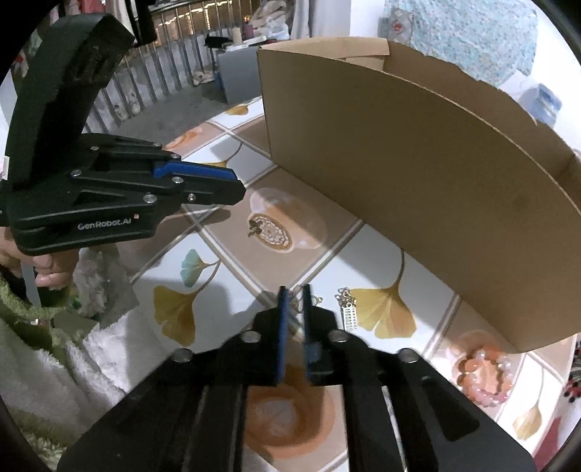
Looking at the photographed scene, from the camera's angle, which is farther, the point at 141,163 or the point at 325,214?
the point at 325,214

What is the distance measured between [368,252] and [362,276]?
0.02 metres

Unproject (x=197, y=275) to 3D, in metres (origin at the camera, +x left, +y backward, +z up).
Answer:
(0.072, -0.149, -0.027)

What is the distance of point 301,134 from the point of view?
0.15 metres

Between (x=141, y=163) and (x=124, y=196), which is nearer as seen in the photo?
(x=124, y=196)

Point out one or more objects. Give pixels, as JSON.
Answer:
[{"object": "small silver wire hook", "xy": [301, 301]}]

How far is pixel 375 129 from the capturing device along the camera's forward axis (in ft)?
0.33

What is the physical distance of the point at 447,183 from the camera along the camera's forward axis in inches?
3.50

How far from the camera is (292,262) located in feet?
0.50

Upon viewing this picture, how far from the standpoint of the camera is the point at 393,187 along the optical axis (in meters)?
0.12

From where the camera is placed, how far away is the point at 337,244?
6.25 inches

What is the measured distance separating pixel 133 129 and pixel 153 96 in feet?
1.79

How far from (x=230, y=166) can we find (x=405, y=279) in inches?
7.41

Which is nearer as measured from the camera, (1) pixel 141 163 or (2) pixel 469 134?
(2) pixel 469 134

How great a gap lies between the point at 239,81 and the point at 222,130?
1.34 m

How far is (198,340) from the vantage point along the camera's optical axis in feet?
0.41

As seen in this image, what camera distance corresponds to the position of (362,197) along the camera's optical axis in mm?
149

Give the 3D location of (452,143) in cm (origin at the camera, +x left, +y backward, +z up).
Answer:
(-6.8, -7.3, 4.1)
